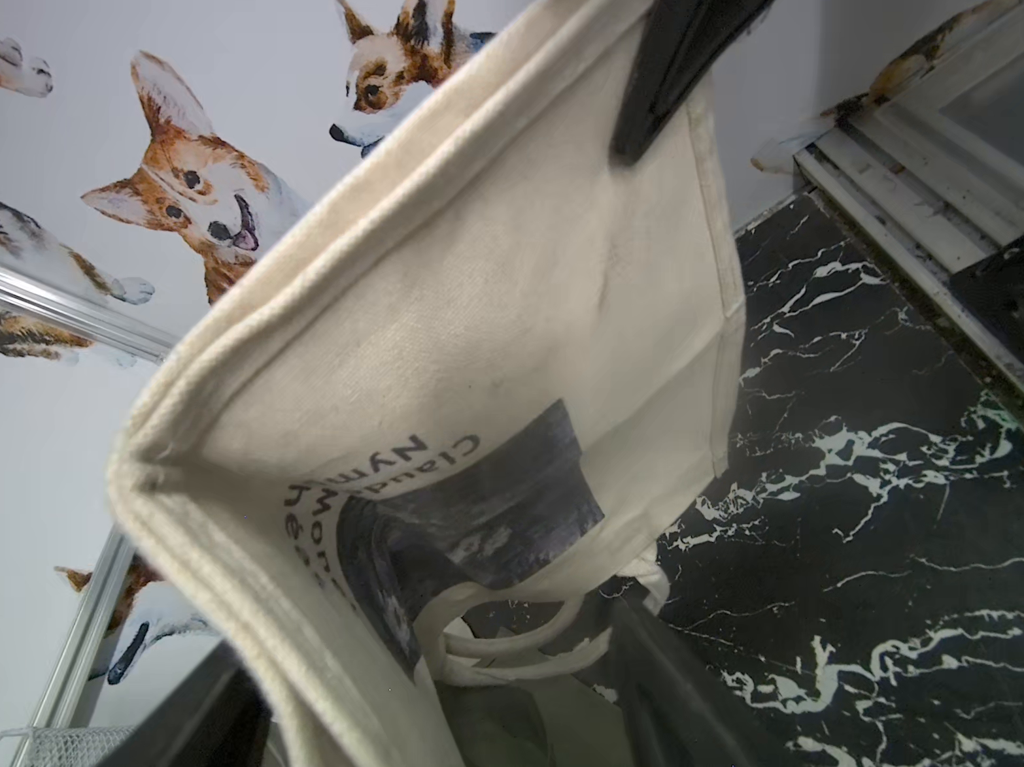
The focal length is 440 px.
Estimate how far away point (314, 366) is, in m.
0.10
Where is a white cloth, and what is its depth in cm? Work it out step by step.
Location: (431, 424)
Opposite edges: (232, 643), (718, 166)
Span in pixels = sqrt((718 - 232)^2 + (643 - 166)^2) = 681 px
Actual span ≈ 18.4 cm
Distance = focal length * actual span / span in pixels = 440 * 18.4 / 681 = 11.9 cm
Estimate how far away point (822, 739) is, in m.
0.31
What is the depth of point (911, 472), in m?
0.33
